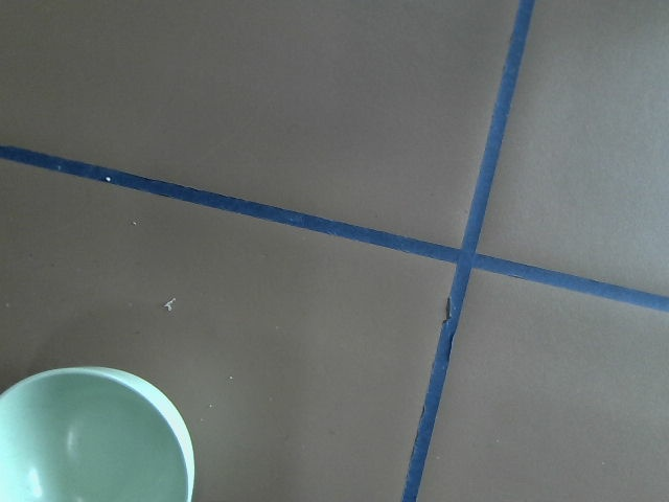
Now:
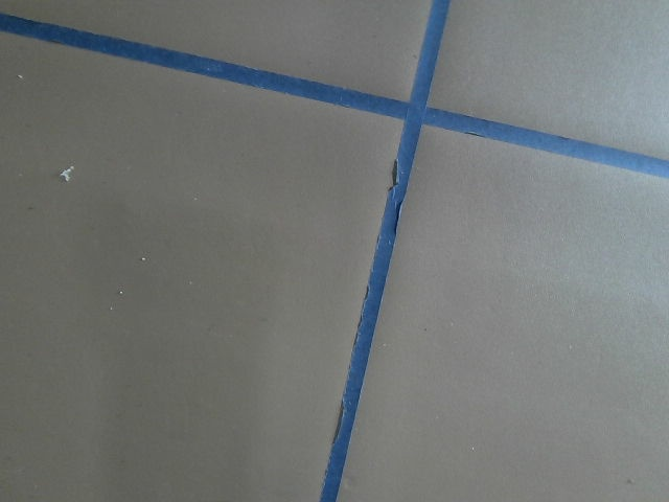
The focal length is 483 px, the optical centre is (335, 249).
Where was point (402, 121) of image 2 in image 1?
[455, 265]
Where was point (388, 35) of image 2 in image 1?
[443, 193]
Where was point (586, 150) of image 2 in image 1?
[615, 291]
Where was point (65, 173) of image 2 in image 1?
[168, 304]
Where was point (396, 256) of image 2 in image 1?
[449, 380]
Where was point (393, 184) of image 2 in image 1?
[446, 318]
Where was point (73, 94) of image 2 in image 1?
[178, 239]
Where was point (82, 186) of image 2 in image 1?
[181, 315]
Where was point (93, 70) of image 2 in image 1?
[195, 219]
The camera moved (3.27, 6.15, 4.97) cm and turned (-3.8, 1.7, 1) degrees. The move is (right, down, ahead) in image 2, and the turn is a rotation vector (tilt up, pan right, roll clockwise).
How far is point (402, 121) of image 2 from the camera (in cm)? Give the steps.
Match in image 1: (455, 265)
Lens distortion: small
Corrected for the turn = (455, 265) rotated by (3.8, -1.7, -1) degrees = (440, 231)
Disparity in y = 231 - 121 = 110 px
Pixels from centre = 231 - 249 = -18 px
Depth = (focal length * move down - pixels from centre * move ahead) / disparity = (483 * 6.15 - (-18) * 4.97) / 110 = (2970.45 - (-89.46)) / 110 = 3059.91 / 110 = 27.8 cm
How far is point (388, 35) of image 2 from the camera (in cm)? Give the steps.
Match in image 1: (443, 193)
Lens distortion: small
Corrected for the turn = (443, 193) rotated by (3.8, -1.7, -1) degrees = (428, 159)
Disparity in y = 159 - 35 = 124 px
Pixels from centre = 159 - 249 = -90 px
Depth = (focal length * move down - pixels from centre * move ahead) / disparity = (483 * 6.15 - (-90) * 4.97) / 124 = (2970.45 - (-447.3)) / 124 = 3417.75 / 124 = 27.6 cm
